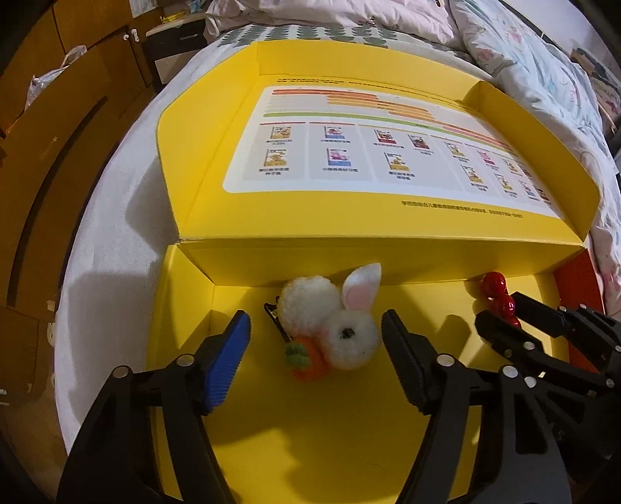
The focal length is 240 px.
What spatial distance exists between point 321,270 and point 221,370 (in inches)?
2.87

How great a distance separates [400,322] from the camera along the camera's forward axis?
0.093 metres

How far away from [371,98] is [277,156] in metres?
0.142

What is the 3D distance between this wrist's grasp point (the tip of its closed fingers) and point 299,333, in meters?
0.024

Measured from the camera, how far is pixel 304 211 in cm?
11.0

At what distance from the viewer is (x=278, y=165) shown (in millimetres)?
129

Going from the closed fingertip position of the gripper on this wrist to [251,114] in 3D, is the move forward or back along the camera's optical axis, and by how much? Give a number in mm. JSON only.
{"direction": "forward", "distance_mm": 37}

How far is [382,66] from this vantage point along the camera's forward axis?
22.5 cm

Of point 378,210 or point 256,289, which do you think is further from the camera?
point 256,289

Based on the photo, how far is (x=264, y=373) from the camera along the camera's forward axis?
0.404 feet

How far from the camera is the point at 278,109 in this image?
174 mm

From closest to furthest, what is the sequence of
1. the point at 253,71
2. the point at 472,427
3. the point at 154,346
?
the point at 154,346 → the point at 472,427 → the point at 253,71

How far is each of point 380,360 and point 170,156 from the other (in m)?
0.151

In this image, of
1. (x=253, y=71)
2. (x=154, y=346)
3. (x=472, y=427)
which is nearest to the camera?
(x=154, y=346)

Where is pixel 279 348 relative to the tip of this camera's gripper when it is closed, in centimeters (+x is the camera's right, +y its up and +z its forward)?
(-1.9, -2.1, 0.0)

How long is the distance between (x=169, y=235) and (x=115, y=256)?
0.058 metres

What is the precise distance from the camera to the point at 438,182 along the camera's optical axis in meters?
0.128

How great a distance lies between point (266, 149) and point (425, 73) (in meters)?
0.266

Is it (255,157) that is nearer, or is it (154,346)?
(154,346)

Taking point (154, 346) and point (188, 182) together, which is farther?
point (188, 182)

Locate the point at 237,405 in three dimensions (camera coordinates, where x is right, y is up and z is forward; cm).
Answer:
(-4.3, -8.8, 11.3)

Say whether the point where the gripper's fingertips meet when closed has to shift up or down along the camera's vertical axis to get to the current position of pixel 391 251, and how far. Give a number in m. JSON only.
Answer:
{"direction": "up", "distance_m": 0.035}

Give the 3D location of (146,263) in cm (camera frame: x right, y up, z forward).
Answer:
(-11.4, -0.8, 13.7)

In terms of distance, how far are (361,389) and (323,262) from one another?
7.6 centimetres

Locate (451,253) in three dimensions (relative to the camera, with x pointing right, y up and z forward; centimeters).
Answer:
(7.8, -0.1, 11.8)

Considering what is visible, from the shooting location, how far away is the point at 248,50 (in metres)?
0.171

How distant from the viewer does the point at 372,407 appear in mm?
114
